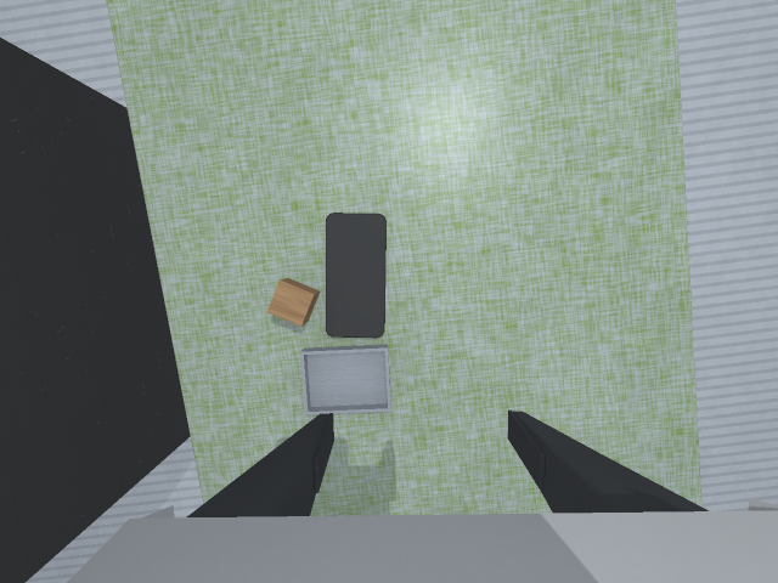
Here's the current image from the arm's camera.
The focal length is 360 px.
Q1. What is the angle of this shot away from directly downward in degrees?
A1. about 6°

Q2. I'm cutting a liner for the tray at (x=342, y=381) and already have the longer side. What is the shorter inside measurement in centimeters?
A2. about 6.8 cm

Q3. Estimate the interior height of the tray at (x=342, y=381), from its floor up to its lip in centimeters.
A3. about 1.4 cm

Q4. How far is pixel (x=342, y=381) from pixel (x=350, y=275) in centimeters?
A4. about 12.8 cm

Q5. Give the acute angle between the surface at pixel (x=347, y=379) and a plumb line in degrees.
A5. about 90°

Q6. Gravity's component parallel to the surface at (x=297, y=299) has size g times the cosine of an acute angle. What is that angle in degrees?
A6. about 90°

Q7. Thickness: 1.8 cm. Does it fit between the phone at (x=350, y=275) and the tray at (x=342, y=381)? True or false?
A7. false

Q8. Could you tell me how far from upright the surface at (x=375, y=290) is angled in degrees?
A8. about 90°

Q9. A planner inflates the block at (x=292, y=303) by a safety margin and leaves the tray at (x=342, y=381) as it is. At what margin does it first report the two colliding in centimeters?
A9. about 3.2 cm

